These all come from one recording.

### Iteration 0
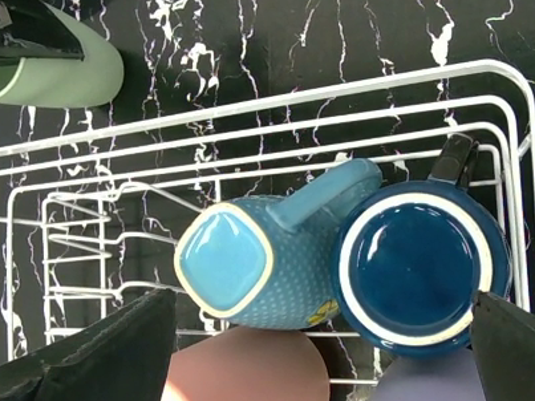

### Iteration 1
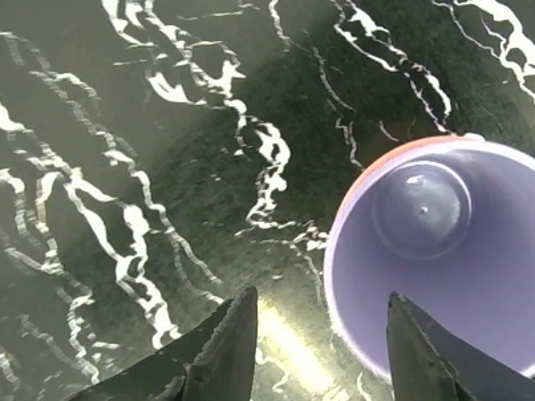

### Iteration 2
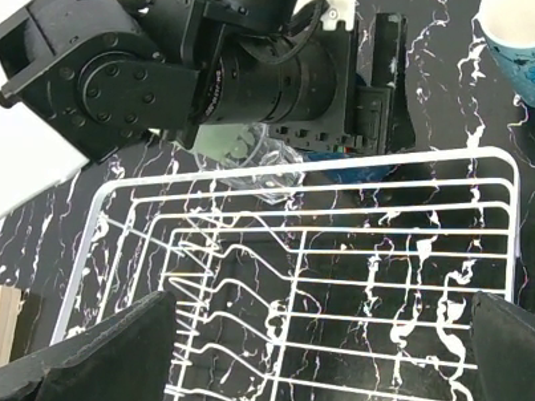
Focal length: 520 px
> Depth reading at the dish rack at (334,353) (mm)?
450
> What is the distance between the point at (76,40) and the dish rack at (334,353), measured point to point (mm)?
322
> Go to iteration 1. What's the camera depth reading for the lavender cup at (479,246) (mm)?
261
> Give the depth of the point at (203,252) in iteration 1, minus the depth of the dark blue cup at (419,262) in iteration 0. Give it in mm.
120
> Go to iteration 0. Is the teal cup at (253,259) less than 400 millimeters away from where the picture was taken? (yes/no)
Yes
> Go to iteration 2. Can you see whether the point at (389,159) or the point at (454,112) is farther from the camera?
point at (454,112)
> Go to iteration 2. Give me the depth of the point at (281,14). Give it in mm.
289
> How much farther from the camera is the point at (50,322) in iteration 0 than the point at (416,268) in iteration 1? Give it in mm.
177
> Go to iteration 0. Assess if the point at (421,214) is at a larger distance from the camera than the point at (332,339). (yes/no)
No
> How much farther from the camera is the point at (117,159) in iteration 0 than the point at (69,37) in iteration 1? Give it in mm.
108
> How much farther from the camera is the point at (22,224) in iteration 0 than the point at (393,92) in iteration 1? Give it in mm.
190
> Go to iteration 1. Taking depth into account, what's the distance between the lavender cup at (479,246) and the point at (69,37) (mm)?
278
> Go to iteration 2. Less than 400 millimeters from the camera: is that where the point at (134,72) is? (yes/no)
Yes
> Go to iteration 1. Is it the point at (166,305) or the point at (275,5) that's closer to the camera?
point at (275,5)
